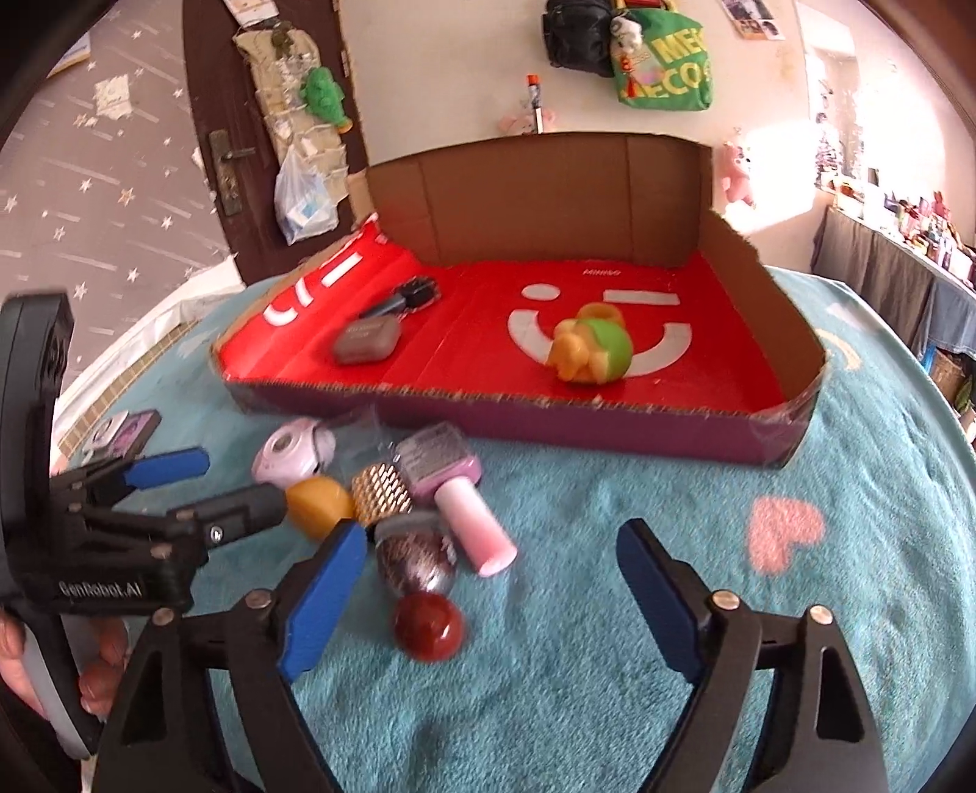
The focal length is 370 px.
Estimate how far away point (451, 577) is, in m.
0.13
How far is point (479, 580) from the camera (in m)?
0.14
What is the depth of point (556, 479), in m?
0.17
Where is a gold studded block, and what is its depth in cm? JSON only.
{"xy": [382, 485], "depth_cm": 15.7}
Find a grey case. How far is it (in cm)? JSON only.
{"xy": [366, 340], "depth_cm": 25.7}
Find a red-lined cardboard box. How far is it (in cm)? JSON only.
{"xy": [609, 428], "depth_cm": 15.6}
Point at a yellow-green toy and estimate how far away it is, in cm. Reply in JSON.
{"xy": [587, 349], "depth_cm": 19.1}
